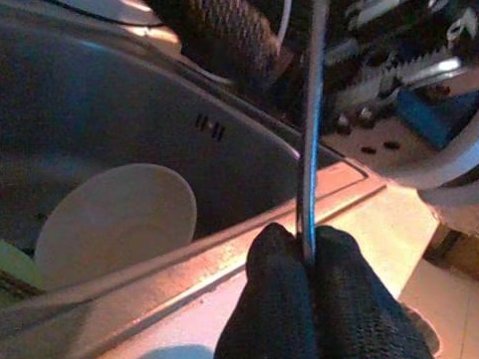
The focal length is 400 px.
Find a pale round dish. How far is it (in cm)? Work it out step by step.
Pixel: (117, 219)
Opposite edges: (35, 248), (192, 191)
Size in pixels = sqrt((192 - 35)**2 + (248 - 191)**2) = 167 px
Actual size ~ 16.6 cm
Distance = focal length * actual size / size in pixels = 400 * 16.6 / 167 = 39.8 cm
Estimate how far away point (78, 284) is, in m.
0.165
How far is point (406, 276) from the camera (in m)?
0.284
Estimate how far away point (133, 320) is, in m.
0.155
